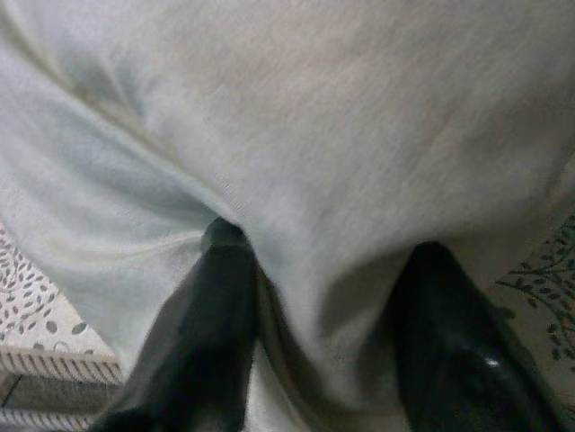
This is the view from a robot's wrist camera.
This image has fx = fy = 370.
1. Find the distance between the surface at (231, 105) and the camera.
Somewhere near 6.0cm.
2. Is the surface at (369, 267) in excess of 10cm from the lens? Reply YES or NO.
NO
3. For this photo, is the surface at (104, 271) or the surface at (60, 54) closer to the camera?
The surface at (60, 54) is nearer the lens.
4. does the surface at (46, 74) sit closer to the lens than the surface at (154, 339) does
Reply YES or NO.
NO
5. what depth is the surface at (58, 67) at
Close to 8.3cm.
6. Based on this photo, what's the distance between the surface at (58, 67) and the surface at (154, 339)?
Estimated: 6.6cm.
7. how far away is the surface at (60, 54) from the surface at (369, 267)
The distance is about 7.9cm.
